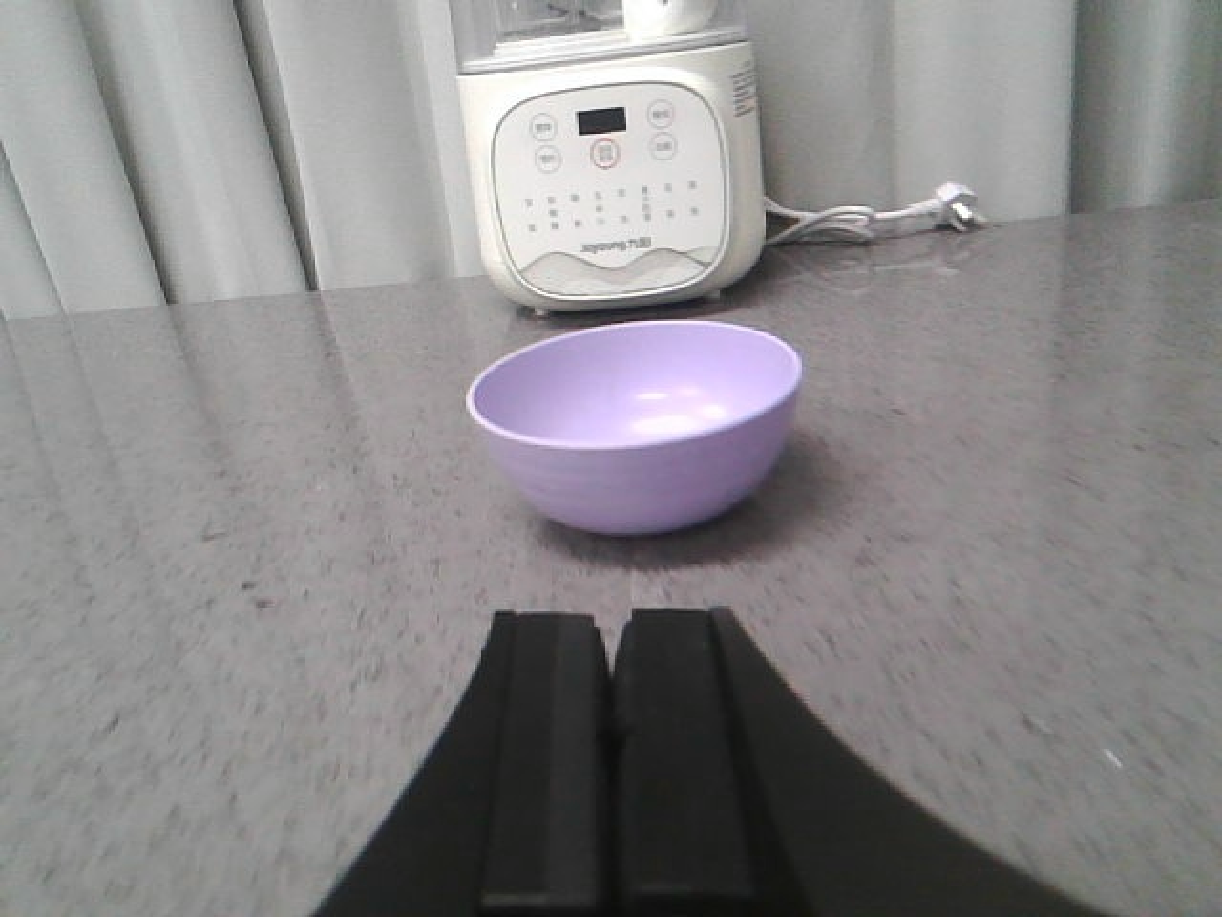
Any idea how wide the lavender plastic bowl near column 634, row 400 is? In centimetres, please. Roughly is fine.
11 cm
How far does the camera sit from the lavender plastic bowl near column 634, row 400? In centimetres, please. Roughly is fine.
43 cm
